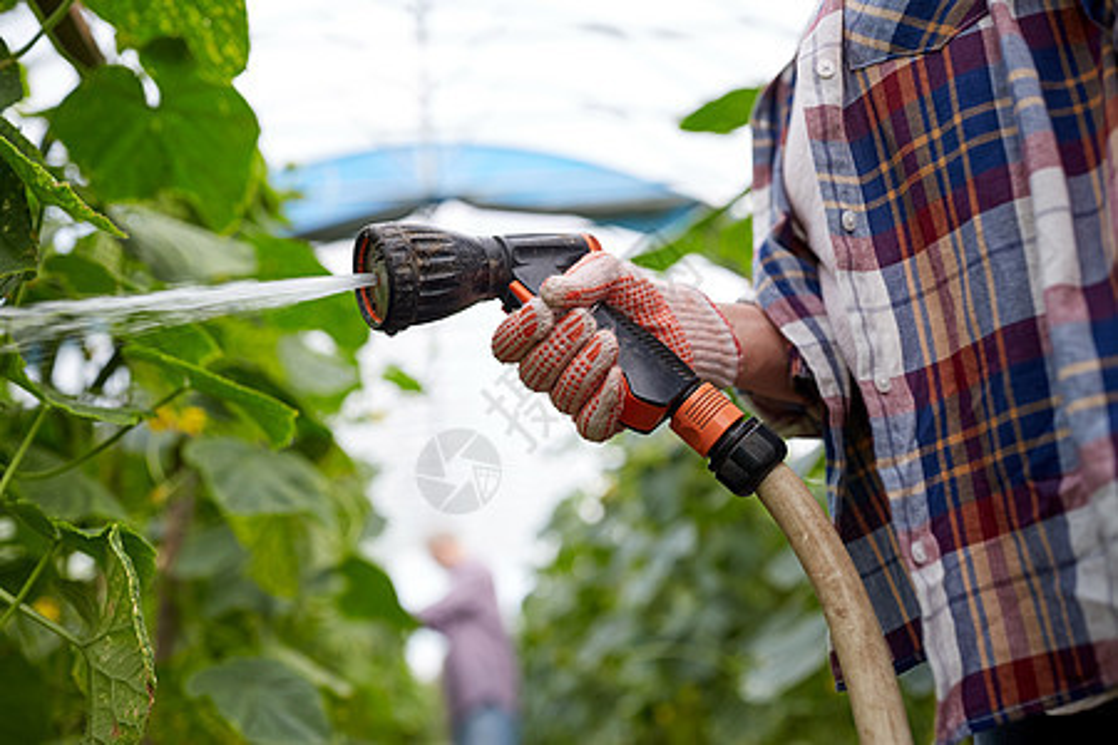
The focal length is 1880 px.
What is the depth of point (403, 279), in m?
1.065
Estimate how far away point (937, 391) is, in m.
1.079
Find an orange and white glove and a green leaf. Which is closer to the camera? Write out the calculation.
Orange and white glove: at (595, 351), depth: about 108.1 cm
Green leaf: at (162, 140), depth: about 145.4 cm
Depths: 108.1 < 145.4
Answer: orange and white glove
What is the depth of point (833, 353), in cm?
116.2
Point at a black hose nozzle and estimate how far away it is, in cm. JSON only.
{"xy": [450, 271], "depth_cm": 108.1}
